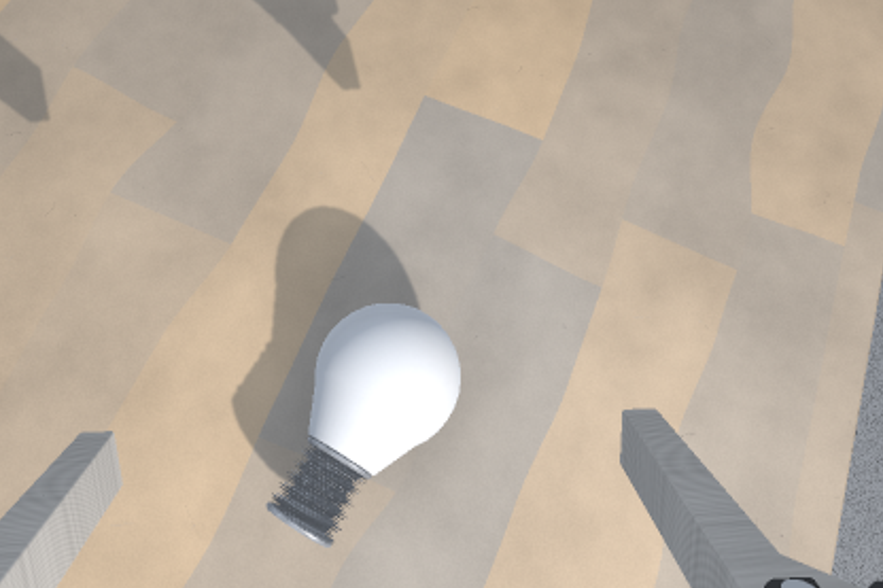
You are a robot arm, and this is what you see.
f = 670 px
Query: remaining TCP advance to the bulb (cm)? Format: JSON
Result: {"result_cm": 6.6}
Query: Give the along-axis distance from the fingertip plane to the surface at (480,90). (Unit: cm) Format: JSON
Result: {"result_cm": 19.2}
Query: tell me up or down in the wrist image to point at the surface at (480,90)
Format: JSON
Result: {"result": "up"}
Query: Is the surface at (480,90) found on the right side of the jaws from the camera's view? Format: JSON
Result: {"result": true}
